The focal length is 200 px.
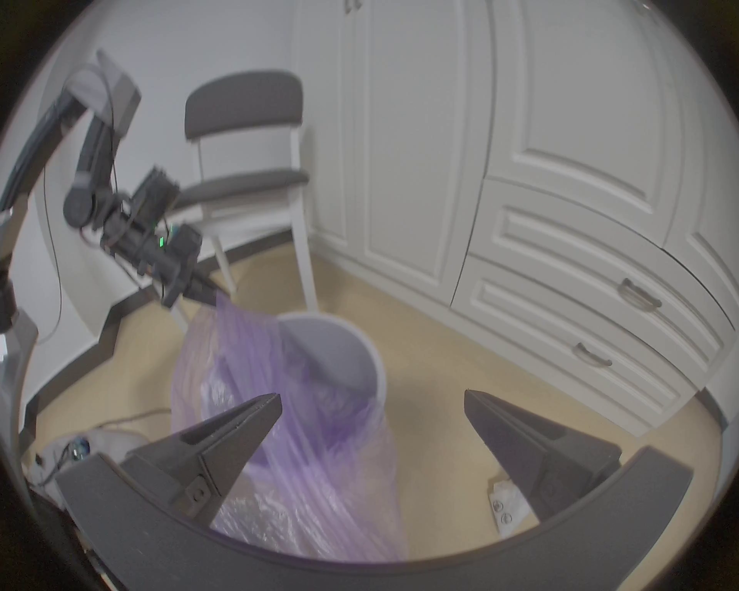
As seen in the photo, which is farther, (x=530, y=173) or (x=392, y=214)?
(x=392, y=214)

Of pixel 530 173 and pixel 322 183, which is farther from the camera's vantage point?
pixel 322 183

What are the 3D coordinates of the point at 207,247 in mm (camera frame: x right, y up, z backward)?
(-817, 247, -814)

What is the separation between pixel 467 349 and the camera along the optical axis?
54.3 cm

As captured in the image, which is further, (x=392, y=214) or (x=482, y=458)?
(x=392, y=214)

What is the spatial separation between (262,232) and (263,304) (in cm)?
53.5

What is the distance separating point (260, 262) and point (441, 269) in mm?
874

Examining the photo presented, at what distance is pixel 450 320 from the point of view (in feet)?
1.96

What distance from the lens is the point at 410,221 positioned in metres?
0.54

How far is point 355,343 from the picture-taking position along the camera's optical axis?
27.9 cm

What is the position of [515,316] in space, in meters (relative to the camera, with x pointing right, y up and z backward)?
(0.367, -0.050, -0.430)

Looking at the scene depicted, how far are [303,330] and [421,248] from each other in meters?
0.40

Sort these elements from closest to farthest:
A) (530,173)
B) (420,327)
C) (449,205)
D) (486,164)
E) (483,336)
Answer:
(530,173) < (486,164) < (449,205) < (483,336) < (420,327)

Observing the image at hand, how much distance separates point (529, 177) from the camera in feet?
0.93

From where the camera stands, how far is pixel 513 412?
60 millimetres

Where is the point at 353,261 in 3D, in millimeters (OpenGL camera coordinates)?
(-68, 144, -823)

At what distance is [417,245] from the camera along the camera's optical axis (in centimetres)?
55.7

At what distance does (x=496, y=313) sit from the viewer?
468mm

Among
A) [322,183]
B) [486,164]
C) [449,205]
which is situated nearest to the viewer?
[486,164]

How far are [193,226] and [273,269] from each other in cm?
64.7

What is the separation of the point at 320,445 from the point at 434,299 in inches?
21.01

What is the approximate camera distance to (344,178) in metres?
0.63

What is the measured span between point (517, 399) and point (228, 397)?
1.986ft
